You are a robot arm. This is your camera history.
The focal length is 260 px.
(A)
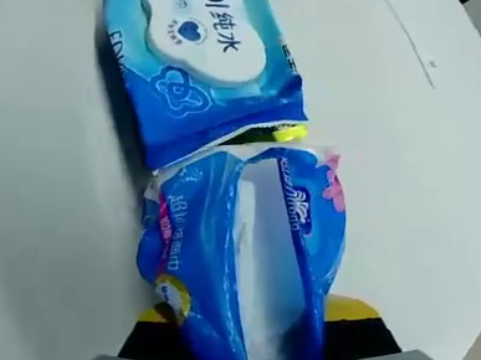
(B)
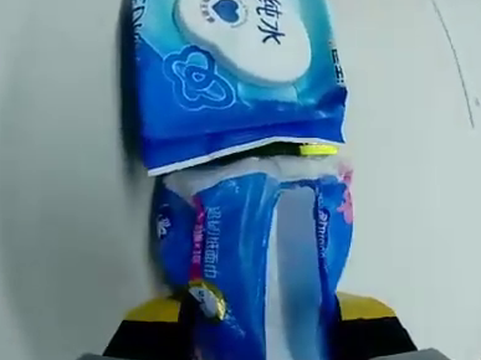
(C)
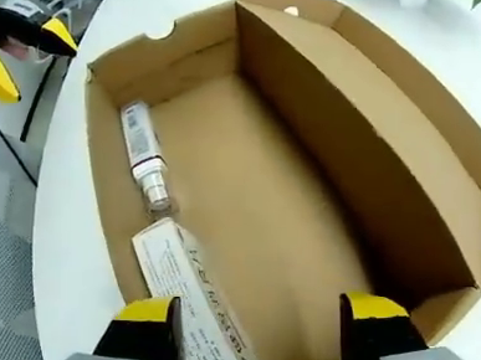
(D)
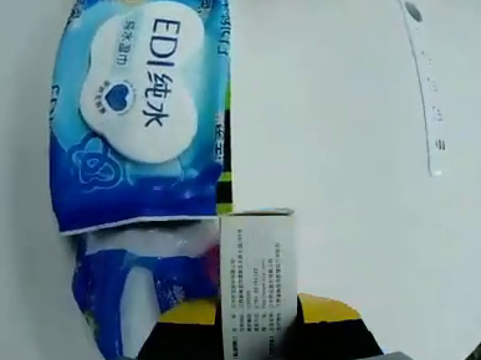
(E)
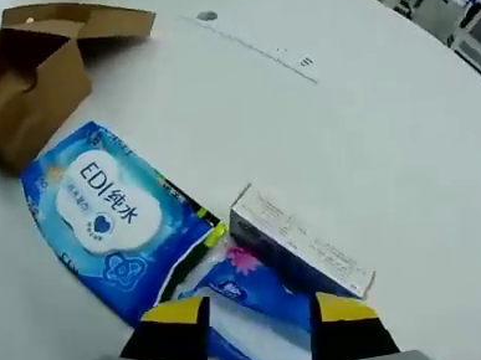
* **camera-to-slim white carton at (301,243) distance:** 6.8 in.
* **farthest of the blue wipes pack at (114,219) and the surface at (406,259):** The surface at (406,259).
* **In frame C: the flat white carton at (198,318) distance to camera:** 4.6 in.
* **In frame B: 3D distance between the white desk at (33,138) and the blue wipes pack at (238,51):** 5.0 in.
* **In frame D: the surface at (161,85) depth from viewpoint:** 5.6 in.
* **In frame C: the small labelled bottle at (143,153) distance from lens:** 8.2 in.
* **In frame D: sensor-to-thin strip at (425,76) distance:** 10.5 in.
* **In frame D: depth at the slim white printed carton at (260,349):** 3.2 in.
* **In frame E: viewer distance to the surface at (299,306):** 6.4 in.
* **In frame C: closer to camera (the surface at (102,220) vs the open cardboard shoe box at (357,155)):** The surface at (102,220).
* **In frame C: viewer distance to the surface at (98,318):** 7.0 in.
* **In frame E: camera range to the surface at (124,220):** 7.6 in.
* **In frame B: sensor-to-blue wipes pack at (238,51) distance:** 4.3 in.
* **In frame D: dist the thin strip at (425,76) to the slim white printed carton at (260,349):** 14.3 in.
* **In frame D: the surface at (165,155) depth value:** 5.7 in.
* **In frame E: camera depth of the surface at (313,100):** 13.1 in.
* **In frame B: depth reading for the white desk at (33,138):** 4.7 in.
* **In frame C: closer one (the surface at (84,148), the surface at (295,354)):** The surface at (295,354).
